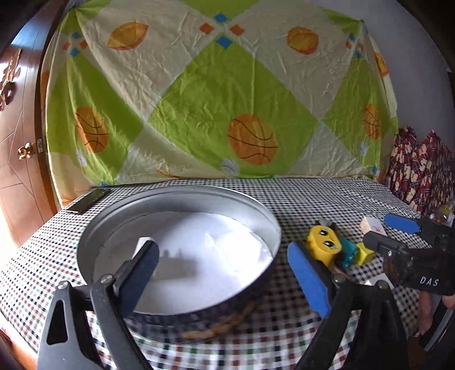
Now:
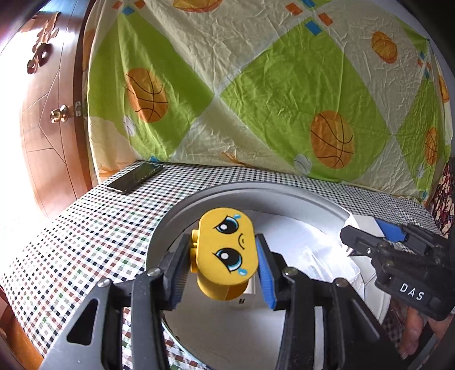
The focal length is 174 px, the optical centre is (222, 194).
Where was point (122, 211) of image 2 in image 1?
[77, 226]
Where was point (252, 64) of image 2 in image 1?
[170, 89]
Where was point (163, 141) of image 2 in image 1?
[107, 167]
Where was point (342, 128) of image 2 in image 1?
[261, 127]
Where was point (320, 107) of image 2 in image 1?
[234, 113]
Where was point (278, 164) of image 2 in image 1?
[206, 171]
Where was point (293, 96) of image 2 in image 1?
[207, 109]
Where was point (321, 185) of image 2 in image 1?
[250, 183]
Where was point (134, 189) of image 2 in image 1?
[87, 209]
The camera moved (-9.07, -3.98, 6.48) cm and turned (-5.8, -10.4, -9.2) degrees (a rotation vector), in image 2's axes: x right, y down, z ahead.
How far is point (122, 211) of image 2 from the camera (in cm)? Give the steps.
Match in image 1: (77, 226)
Lens distortion: too large to triangulate
Depth by eye ≈ 27.8 cm
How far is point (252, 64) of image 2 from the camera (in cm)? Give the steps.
Match in image 1: (170, 89)
Lens distortion: too large to triangulate
Depth by eye ≈ 31.7 cm
